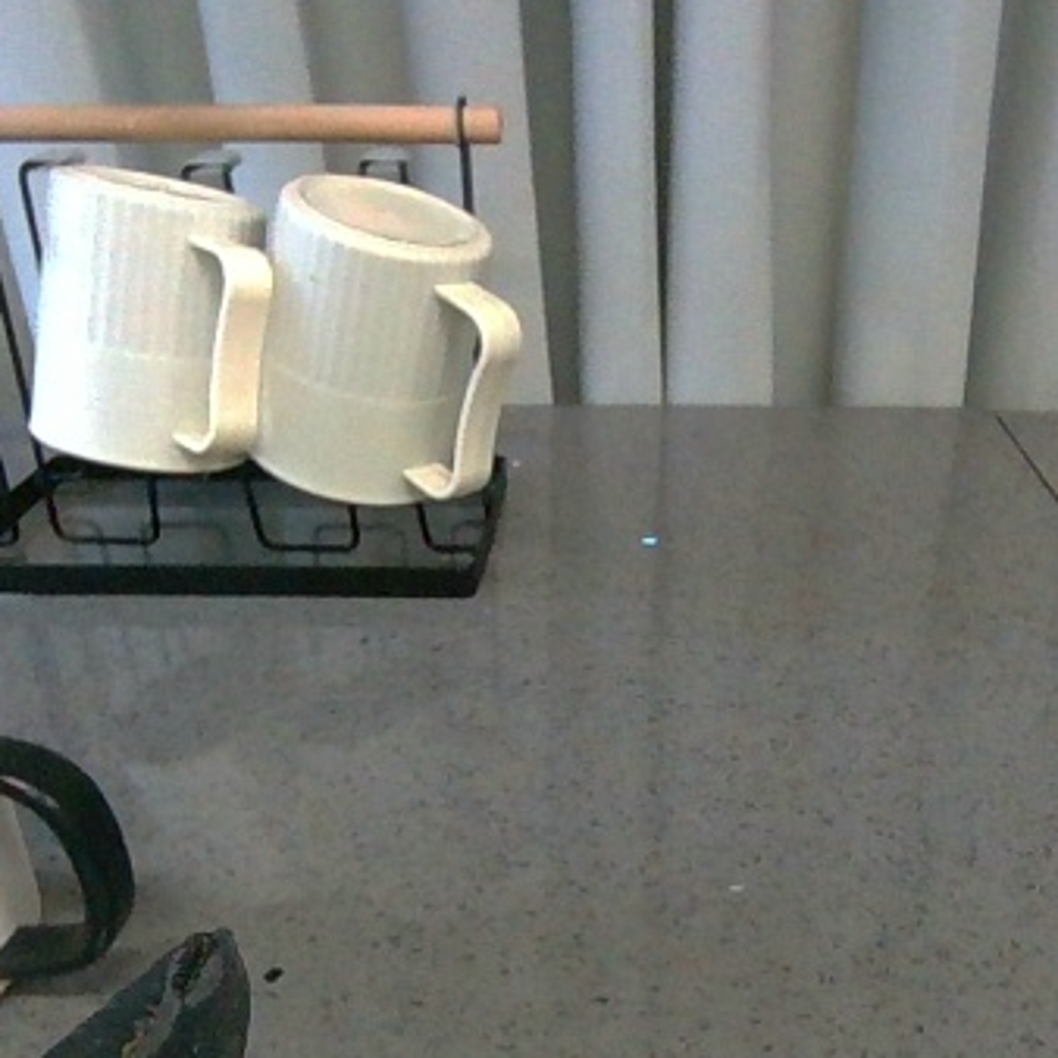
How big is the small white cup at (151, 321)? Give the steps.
Physical span ≈ 10.1 cm
Edges: (138, 467), (164, 180)
Span in the image = √((164 − 138)² + (467 − 180)²) = 288 px
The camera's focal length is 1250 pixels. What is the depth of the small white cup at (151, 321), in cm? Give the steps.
Depth = focal length × physical span / span in the image = 1250 × 10.1 / 288 = 43.8 cm
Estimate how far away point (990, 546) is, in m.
0.558
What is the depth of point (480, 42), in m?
0.645
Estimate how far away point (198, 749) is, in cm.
41.1
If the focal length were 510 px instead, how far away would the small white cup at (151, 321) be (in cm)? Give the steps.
Depth = focal length × physical span / span in the image = 510 × 10.1 / 288 = 17.9 cm
